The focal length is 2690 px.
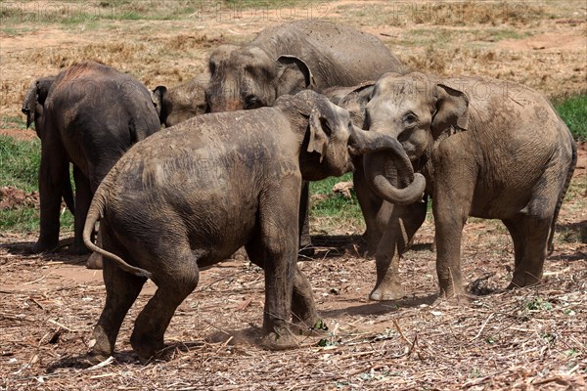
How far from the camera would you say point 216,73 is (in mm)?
24984

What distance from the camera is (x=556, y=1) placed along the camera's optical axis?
52.7 metres

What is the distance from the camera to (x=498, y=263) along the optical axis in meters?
21.6

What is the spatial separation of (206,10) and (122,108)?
27498 millimetres

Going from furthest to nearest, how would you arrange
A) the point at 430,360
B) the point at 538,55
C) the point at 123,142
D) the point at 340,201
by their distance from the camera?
1. the point at 538,55
2. the point at 340,201
3. the point at 123,142
4. the point at 430,360

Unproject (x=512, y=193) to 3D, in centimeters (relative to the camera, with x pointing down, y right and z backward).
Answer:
(-2, 153, -1883)

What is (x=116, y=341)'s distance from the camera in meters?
16.4

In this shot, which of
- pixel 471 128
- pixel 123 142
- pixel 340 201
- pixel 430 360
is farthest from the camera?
pixel 340 201

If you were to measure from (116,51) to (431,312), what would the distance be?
26823mm

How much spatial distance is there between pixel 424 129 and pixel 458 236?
0.83 m

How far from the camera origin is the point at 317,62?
88.4 feet

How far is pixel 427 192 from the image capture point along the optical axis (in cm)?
1845

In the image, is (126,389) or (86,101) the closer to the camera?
(126,389)

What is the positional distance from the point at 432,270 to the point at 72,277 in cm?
315

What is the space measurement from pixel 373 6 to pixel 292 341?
120ft

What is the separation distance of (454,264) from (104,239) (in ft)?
12.7

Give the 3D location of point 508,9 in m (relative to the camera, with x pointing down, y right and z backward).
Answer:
(-3.48, 4.01, -50.22)

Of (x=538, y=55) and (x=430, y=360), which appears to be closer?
(x=430, y=360)

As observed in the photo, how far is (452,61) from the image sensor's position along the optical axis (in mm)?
42500

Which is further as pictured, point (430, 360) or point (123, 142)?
point (123, 142)

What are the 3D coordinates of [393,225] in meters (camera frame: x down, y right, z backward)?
(0.21, 0.69, -18.66)

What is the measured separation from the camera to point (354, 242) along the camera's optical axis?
2492cm

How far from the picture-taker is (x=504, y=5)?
50656 millimetres
